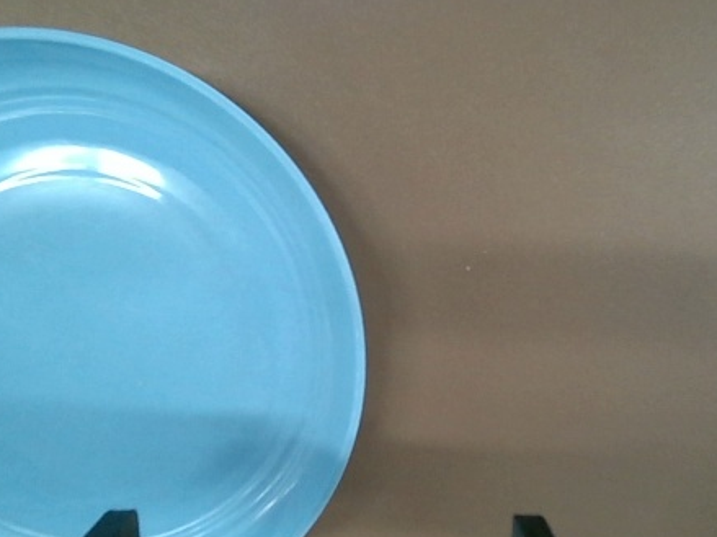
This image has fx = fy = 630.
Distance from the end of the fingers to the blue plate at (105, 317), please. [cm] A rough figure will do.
11 cm
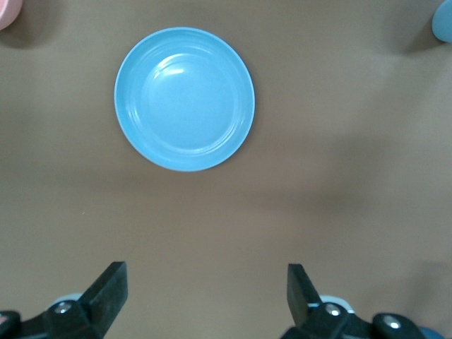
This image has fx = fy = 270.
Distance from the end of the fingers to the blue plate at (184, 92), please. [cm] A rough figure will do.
30 cm
